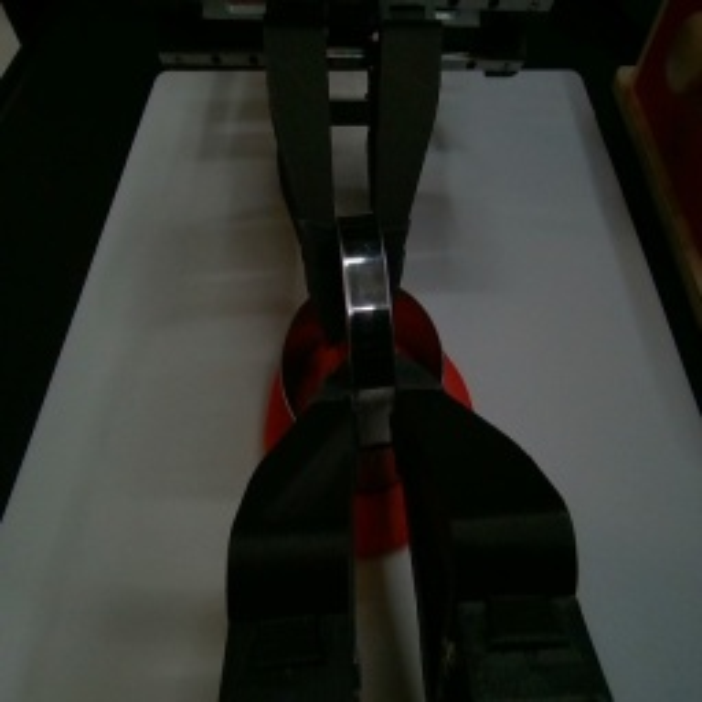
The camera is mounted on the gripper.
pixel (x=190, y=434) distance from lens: 17 centimetres
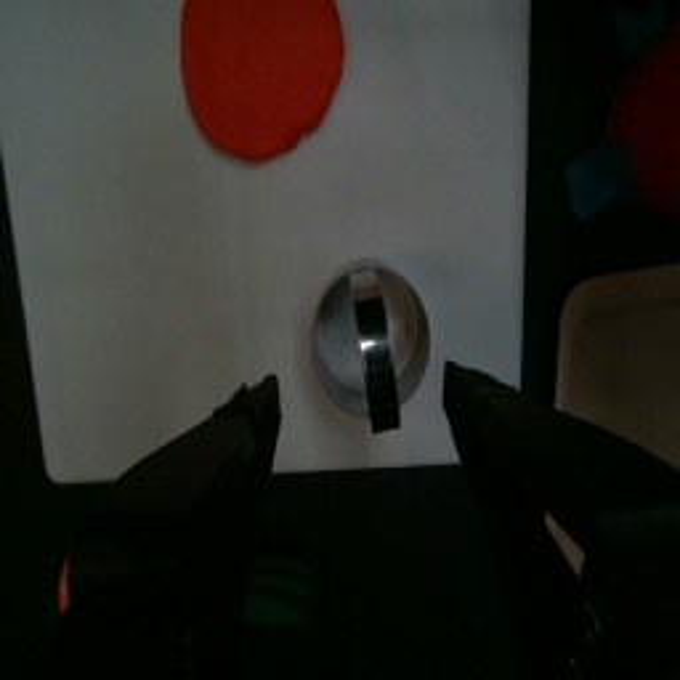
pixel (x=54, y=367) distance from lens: 23 centimetres
